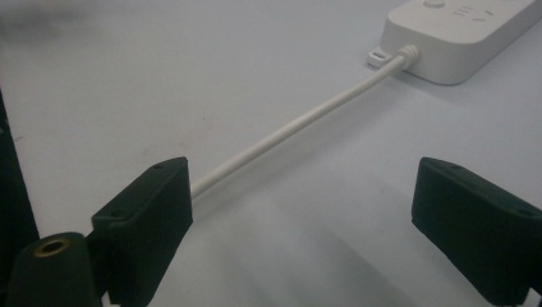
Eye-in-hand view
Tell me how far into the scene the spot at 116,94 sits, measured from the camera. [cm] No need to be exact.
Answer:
~22cm
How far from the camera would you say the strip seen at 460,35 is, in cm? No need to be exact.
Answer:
~17cm
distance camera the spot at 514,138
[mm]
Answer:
~160mm
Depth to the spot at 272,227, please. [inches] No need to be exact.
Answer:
~5in
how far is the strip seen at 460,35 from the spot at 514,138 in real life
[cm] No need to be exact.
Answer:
~7cm
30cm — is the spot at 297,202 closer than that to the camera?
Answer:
yep
